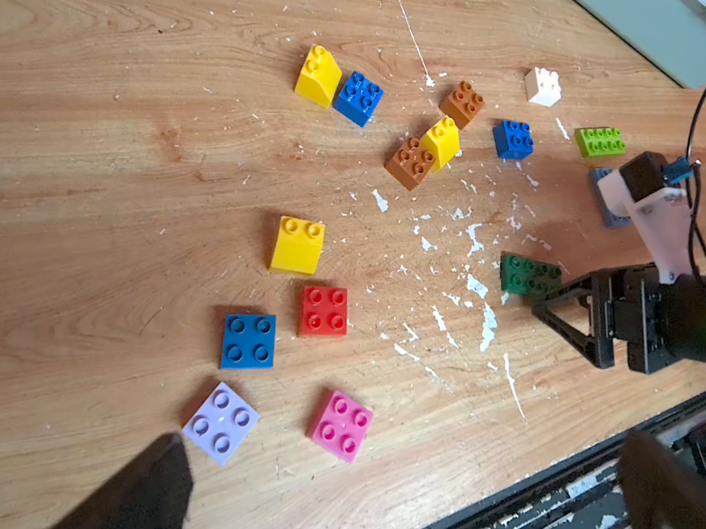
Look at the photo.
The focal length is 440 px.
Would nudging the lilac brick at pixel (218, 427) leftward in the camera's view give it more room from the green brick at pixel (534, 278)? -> yes
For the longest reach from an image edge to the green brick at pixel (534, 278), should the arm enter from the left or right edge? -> left
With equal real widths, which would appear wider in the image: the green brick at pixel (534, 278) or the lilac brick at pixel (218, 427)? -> the lilac brick
